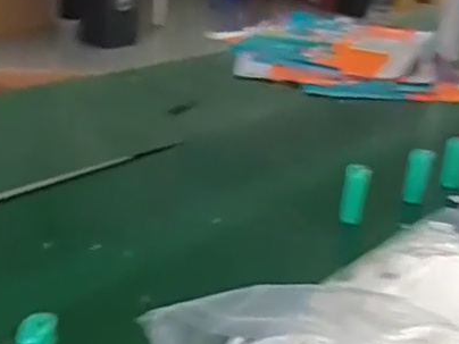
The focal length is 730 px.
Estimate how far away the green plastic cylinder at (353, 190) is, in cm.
88.5
